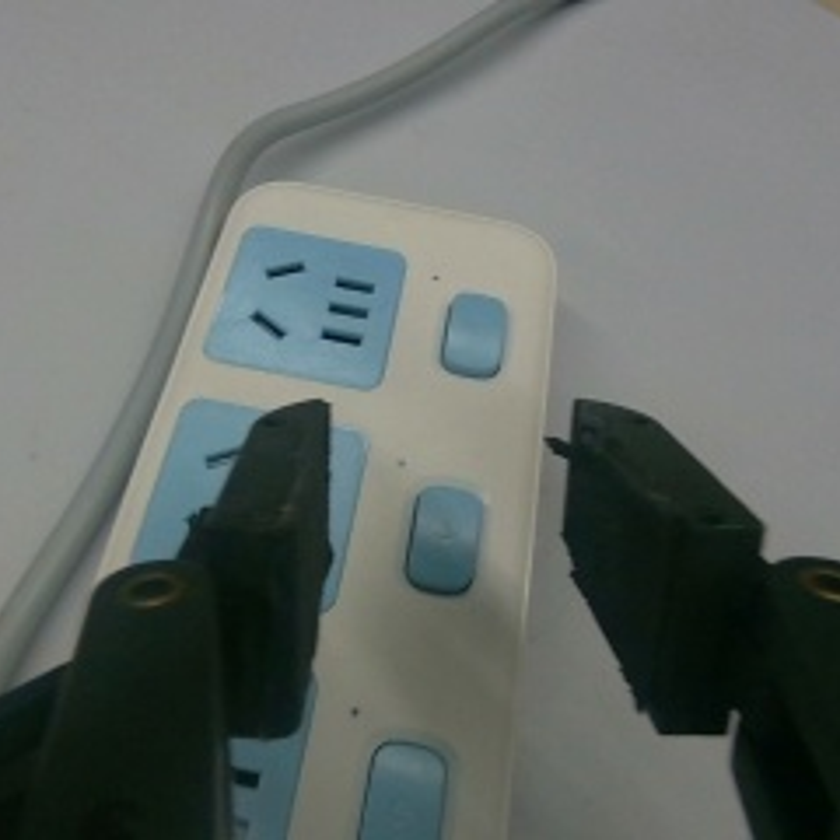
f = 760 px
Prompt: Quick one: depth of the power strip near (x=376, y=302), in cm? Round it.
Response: 15 centimetres

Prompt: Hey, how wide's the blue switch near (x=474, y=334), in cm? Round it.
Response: 1 centimetre

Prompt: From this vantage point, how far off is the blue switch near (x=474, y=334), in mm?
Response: 145 millimetres

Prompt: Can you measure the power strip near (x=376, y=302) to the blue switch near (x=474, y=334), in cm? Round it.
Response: 2 centimetres

